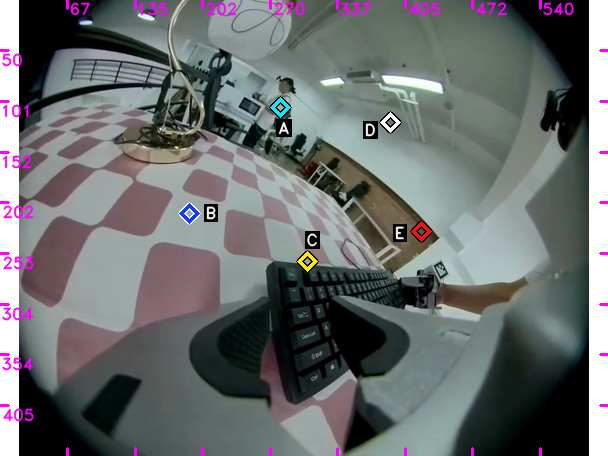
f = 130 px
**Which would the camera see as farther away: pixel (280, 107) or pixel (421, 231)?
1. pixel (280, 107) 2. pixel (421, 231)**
2. pixel (421, 231)

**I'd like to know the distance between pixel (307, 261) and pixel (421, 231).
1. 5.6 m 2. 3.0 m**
2. 3.0 m

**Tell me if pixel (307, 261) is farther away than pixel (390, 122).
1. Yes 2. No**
2. No

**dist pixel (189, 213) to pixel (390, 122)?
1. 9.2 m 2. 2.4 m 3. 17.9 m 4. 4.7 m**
4. 4.7 m

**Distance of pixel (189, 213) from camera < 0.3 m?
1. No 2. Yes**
2. Yes

